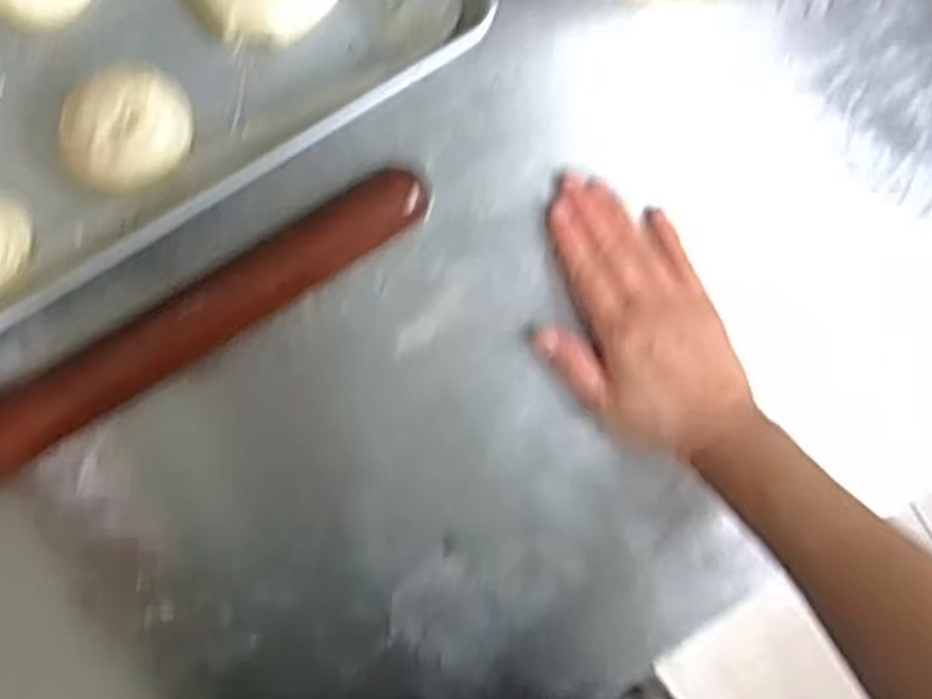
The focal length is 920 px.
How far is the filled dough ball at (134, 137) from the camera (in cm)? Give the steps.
Edge pixels: (58, 128), (194, 128)
Real size ≈ 7.4 cm
Size in the image = 194 - 58 = 136 px
Distance from the camera = focal length · real size / size in the image = 920 · 7.4 / 136 = 50.1 cm
